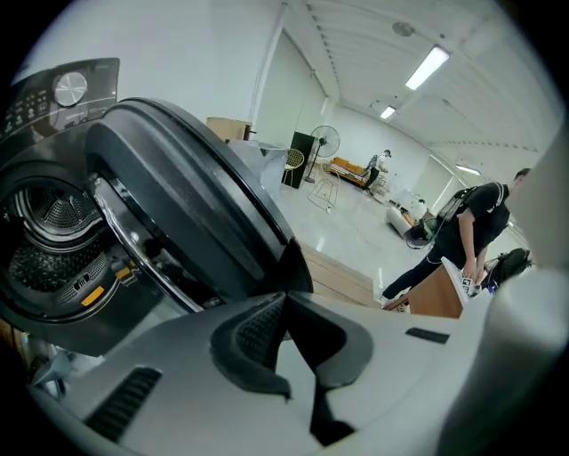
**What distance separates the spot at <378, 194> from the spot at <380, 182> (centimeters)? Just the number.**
46.4

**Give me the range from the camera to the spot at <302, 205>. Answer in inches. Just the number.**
84.9

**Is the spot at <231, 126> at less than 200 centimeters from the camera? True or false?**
true

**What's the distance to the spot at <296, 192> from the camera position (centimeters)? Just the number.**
248.6

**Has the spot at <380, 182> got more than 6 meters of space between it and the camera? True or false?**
false

